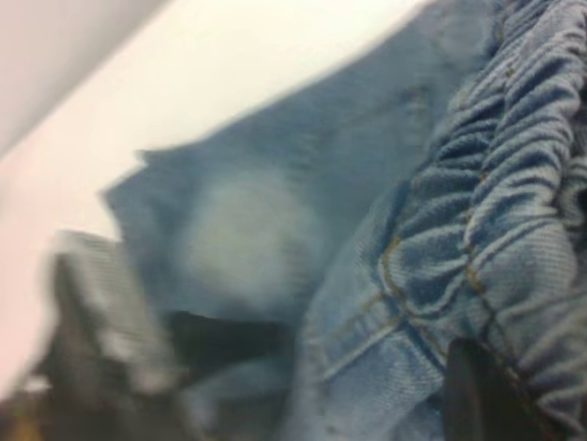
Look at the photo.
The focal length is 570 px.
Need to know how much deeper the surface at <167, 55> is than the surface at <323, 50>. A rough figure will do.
6 inches
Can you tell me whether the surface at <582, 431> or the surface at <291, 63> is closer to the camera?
the surface at <582, 431>
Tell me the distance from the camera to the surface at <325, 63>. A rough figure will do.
14 inches
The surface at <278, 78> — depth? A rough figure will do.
15 inches
